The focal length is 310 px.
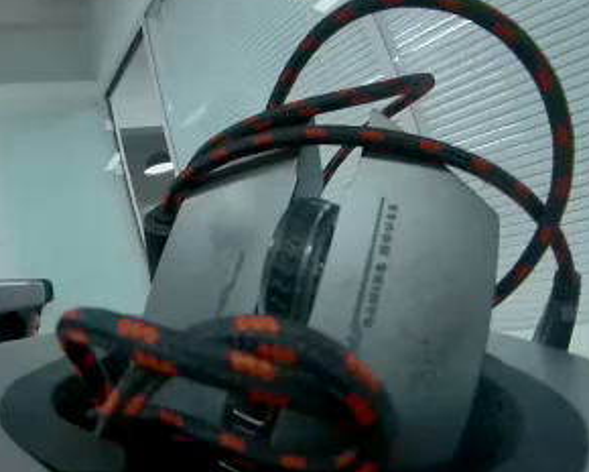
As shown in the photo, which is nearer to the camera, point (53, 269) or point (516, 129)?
point (516, 129)

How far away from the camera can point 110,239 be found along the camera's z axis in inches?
90.36

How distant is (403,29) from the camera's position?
0.669 m

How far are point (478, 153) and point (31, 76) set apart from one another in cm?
310.2

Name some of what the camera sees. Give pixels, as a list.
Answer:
- grey mouse (336,267)

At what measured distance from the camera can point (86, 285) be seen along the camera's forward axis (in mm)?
2169

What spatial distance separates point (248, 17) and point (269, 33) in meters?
0.148

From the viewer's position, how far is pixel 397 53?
70.5 cm

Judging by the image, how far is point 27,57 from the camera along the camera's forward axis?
1781 millimetres

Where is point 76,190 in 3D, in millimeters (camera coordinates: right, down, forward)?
(-1752, -296, 2120)

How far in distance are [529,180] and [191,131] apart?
1.416 metres

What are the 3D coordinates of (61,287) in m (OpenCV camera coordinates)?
(-1.764, 0.479, 2.050)

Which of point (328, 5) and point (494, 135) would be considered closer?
point (494, 135)

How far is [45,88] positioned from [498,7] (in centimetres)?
301.8

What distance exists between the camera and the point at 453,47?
61.4cm

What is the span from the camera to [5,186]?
5.824ft

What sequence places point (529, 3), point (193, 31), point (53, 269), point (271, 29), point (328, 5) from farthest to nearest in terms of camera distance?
point (53, 269)
point (193, 31)
point (271, 29)
point (328, 5)
point (529, 3)

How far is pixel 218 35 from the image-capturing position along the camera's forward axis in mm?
1122
